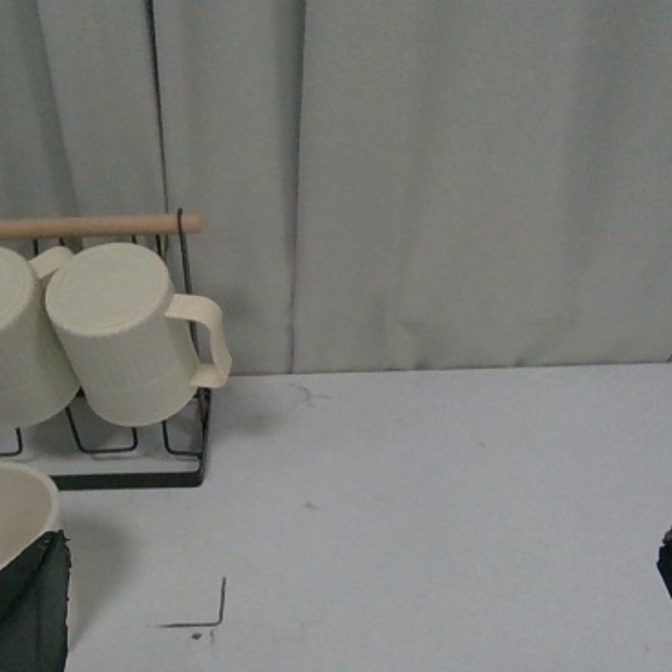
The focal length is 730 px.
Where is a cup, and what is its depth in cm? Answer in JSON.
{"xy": [121, 318], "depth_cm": 41.5}
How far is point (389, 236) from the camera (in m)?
0.554
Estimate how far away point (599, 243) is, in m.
0.563
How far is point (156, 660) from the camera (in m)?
0.391
